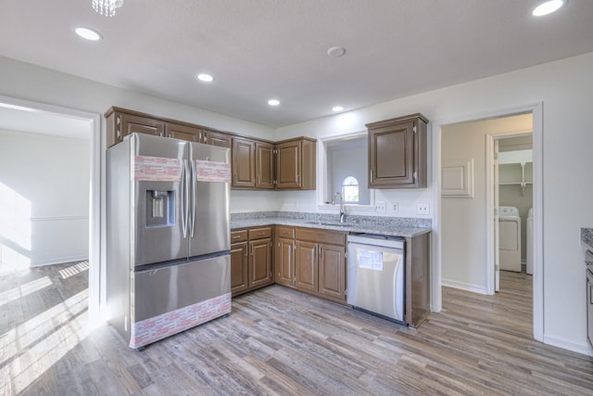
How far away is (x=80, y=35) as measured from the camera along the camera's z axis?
2.00 metres

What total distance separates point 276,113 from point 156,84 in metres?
1.61

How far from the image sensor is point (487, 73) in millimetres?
2609

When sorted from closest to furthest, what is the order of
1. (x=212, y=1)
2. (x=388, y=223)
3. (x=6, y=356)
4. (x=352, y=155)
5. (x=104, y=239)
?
1. (x=212, y=1)
2. (x=6, y=356)
3. (x=104, y=239)
4. (x=388, y=223)
5. (x=352, y=155)

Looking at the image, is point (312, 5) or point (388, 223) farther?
point (388, 223)

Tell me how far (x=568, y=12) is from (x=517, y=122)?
1.95 m

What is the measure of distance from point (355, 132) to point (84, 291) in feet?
14.4

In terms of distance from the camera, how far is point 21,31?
1.96m

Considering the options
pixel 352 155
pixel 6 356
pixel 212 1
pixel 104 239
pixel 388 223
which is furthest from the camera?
pixel 352 155

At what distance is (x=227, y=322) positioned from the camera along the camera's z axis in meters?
2.79

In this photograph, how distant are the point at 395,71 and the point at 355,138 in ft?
4.53

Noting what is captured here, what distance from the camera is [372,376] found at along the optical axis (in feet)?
6.33

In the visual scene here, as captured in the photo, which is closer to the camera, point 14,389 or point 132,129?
point 14,389

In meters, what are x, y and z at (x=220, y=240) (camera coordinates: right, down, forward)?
(-0.82, 0.46, 2.86)

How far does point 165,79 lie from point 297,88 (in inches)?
55.3

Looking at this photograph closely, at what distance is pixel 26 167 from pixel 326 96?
5734 millimetres

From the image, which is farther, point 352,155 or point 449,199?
point 352,155

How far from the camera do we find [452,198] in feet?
12.6

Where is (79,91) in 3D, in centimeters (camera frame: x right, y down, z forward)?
(-222, -109, 269)

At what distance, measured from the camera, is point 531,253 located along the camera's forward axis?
4363 mm

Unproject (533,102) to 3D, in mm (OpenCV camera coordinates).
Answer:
(2203, -888, 2451)

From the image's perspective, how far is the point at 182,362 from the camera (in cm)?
212

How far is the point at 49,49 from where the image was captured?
7.19 feet
